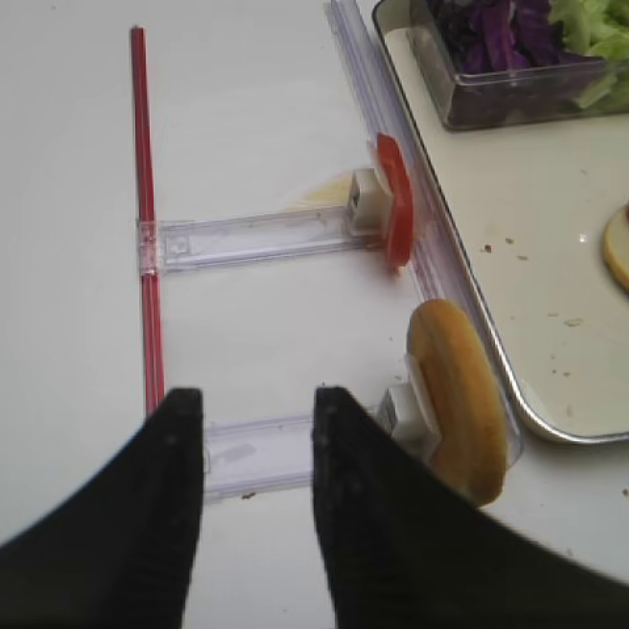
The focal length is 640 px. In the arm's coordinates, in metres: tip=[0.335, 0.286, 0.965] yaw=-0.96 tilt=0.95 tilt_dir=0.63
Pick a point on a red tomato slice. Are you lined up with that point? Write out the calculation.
Red tomato slice: pixel (401, 226)
Where the gripper would land if lowered vertically: (265, 592)
Gap right in the image ≈ 0.074 m
Gap up in the image ≈ 0.169 m
Image right, in the arm's axes = (cos(yaw), sin(yaw)) = (cos(-0.96), sin(-0.96)) = (0.574, -0.819)
Image up, in the arm's axes = (-sin(yaw), cos(yaw)) = (0.819, 0.574)
Move = gap right · image right + gap up · image up = 0.074 · (0.574, -0.819) + 0.169 · (0.819, 0.574) = (0.181, 0.036) m
New position = tip + move = (0.335, 0.286) + (0.181, 0.036) = (0.516, 0.322) m
Length of the move = √(0.181² + 0.036²) = 0.185 m
Lined up (within 0.02 m)? 0.185 ≥ 0.02, so no
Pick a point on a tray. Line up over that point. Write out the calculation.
Tray: pixel (587, 355)
Where the gripper would land if lowered vertically: (265, 592)
Gap right in the image ≈ 0.169 m
Gap up in the image ≈ 0.110 m
Image right, in the arm's axes = (cos(yaw), sin(yaw)) = (cos(-0.96), sin(-0.96)) = (0.574, -0.819)
Image up, in the arm's axes = (-sin(yaw), cos(yaw)) = (0.819, 0.574)
Move = gap right · image right + gap up · image up = 0.169 · (0.574, -0.819) + 0.110 · (0.819, 0.574) = (0.187, -0.075) m
New position = tip + move = (0.335, 0.286) + (0.187, -0.075) = (0.522, 0.211) m
Length of the move = √(0.187² + (-0.075)²) = 0.201 m
Lined up before the move (within 0.02 m)? 0.201 ≥ 0.02, so no
